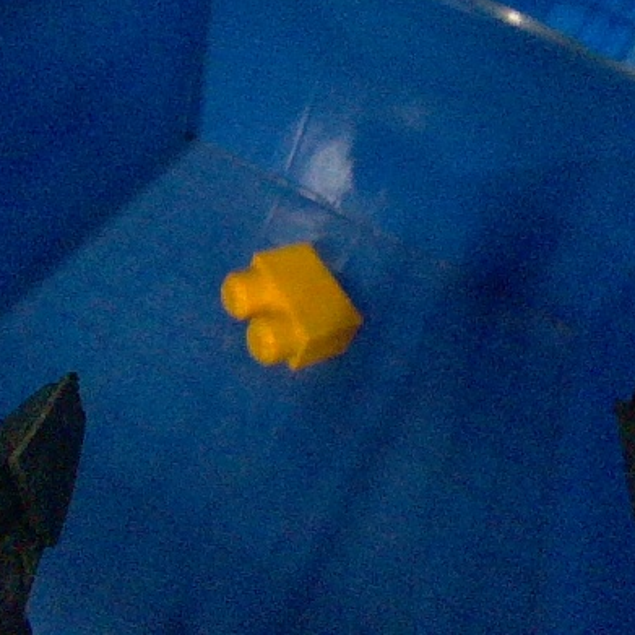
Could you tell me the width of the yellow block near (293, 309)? approx. 5.8 cm
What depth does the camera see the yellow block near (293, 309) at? approx. 34.8 cm
